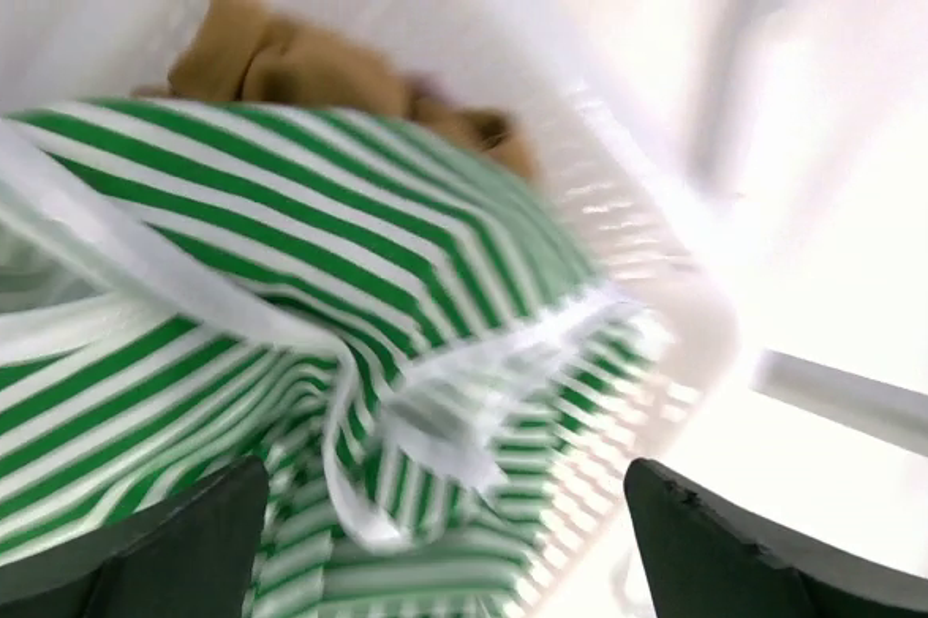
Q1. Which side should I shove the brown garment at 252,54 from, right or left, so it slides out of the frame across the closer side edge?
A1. right

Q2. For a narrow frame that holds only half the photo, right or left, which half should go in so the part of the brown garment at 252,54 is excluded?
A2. right

